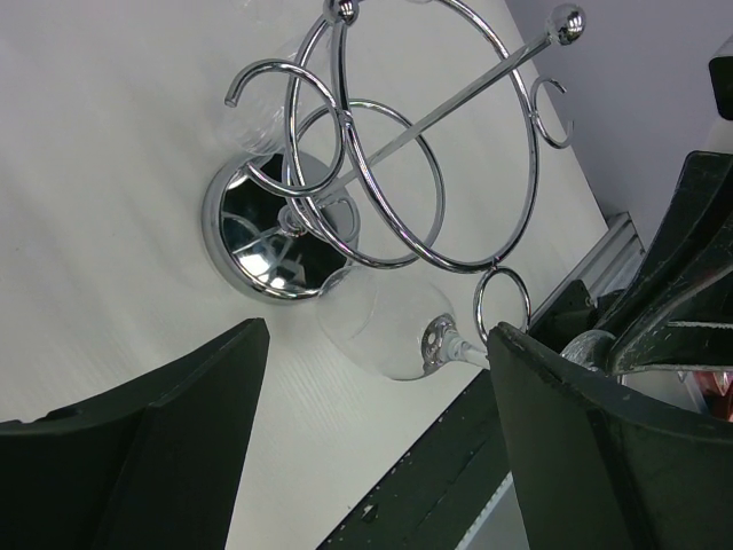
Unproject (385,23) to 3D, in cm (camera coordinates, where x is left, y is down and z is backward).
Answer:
(-1.6, -30.1, -53.1)

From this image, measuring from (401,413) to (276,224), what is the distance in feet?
0.750

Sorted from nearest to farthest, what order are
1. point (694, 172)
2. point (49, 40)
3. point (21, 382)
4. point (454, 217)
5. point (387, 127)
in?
point (694, 172) → point (21, 382) → point (49, 40) → point (387, 127) → point (454, 217)

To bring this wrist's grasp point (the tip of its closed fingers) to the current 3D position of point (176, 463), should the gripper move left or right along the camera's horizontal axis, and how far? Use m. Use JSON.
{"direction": "left", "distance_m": 0.039}

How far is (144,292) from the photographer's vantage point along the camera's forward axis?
1.142 ft

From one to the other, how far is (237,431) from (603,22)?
0.770 m

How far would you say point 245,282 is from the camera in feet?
1.266

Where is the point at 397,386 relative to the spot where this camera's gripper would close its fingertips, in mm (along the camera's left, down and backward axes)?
(-26, 96, -316)

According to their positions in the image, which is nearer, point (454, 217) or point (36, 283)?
point (36, 283)

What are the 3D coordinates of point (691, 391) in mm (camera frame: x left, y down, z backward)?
(-579, 210, -803)

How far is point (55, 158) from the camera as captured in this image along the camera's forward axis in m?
0.328

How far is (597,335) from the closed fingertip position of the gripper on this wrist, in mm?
117

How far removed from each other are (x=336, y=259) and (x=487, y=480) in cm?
30.7

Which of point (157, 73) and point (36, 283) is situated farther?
point (157, 73)

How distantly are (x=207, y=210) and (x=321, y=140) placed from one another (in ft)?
0.473

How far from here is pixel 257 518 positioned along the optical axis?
1.209 ft

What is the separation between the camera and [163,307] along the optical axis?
1.161 feet

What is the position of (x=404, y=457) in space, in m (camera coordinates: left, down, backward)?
(-0.033, 0.185, -0.455)

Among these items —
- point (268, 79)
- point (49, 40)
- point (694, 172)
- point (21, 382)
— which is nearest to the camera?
point (694, 172)

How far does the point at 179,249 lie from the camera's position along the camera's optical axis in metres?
0.367

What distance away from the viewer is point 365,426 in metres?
0.437

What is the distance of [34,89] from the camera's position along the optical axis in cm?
32.8

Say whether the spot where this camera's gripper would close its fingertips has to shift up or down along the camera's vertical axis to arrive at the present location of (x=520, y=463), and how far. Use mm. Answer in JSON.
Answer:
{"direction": "down", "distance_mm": 30}

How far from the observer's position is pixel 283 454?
15.30 inches

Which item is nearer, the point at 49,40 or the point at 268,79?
the point at 49,40

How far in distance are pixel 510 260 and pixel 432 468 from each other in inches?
11.00

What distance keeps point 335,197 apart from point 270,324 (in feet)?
0.457
